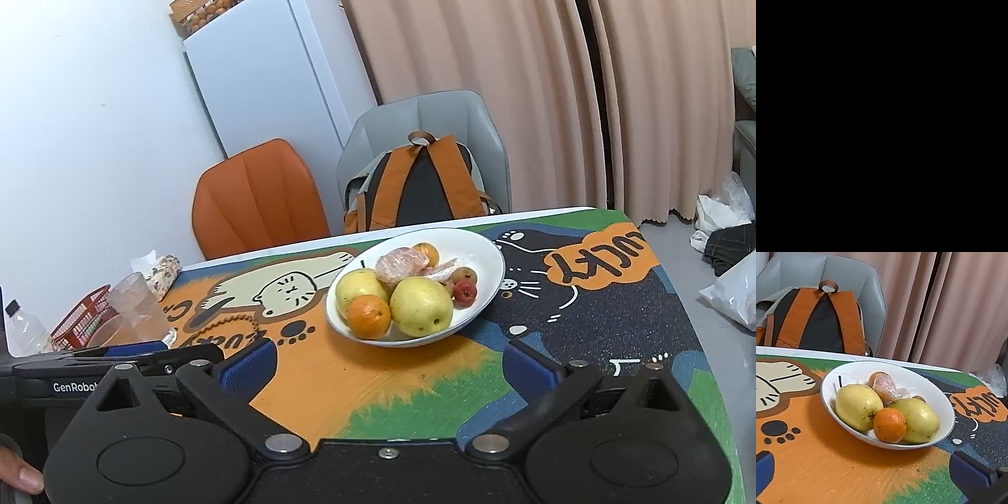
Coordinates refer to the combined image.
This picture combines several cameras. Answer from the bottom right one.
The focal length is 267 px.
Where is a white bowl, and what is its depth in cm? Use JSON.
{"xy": [941, 398], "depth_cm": 42.3}
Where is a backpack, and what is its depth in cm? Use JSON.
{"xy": [812, 320], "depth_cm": 74.2}
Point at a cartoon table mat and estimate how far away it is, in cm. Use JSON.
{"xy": [830, 473], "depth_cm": 30.2}
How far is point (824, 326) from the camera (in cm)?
74.7
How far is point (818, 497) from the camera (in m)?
0.27
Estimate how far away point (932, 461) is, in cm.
35.2
